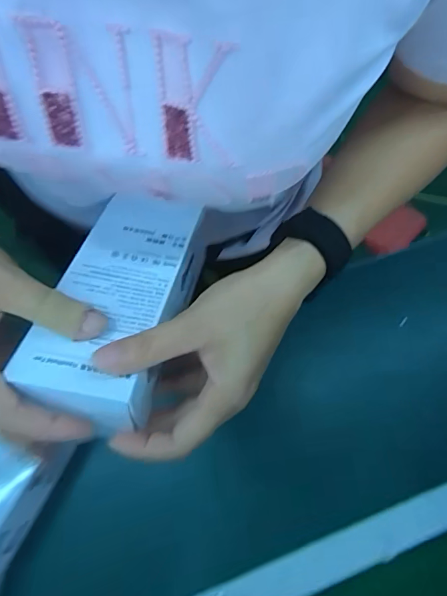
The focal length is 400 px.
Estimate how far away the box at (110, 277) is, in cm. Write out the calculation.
Edges: (175, 202), (66, 412)
Physical span ≈ 16.1 cm
Span in the image = sqrt((175 - 66)^2 + (412 - 202)^2) = 237 px
Distance from the camera = focal length * physical span / span in the image = 400 * 16.1 / 237 = 27.2 cm
